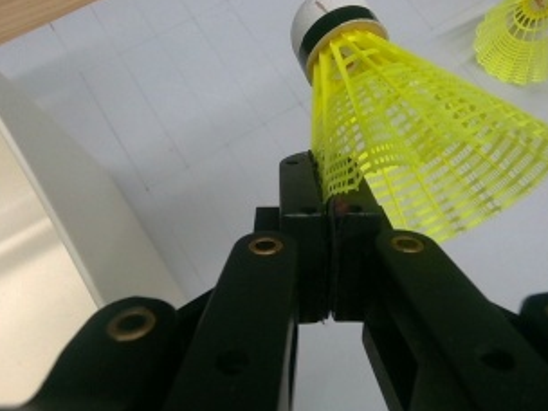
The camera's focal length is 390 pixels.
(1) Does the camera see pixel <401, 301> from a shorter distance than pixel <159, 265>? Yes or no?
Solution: Yes.
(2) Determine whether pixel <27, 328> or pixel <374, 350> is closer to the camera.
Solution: pixel <374, 350>
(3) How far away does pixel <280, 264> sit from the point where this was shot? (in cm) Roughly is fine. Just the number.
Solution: 7
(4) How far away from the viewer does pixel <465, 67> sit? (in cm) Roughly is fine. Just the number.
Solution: 28
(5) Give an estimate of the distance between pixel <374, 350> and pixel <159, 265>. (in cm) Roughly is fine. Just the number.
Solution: 17
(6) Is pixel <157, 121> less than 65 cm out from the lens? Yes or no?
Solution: Yes.
